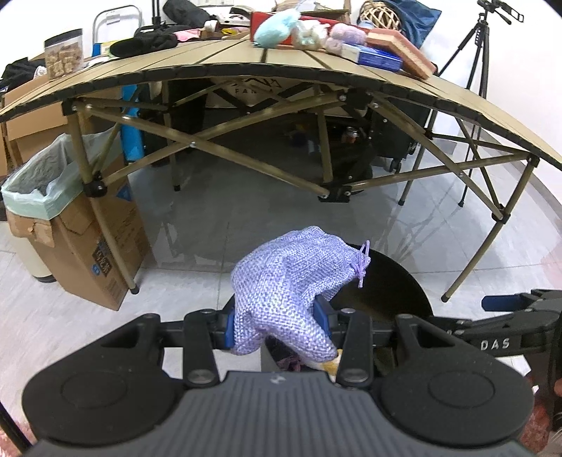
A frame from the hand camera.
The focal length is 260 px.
The black bin at pixel x=397, y=281 further away than the point at x=256, y=24? Return a boolean.
Answer:
False
Check whether the distance from the camera to the drawstring pouch at pixel x=285, y=295 is below 2.7 inches. Return a boolean.
Answer:
False
Let me know the depth of the point at x=315, y=260.
Answer:
Around 5.8 inches
Depth to the point at x=362, y=271, please.
Answer:
Around 6.9 inches
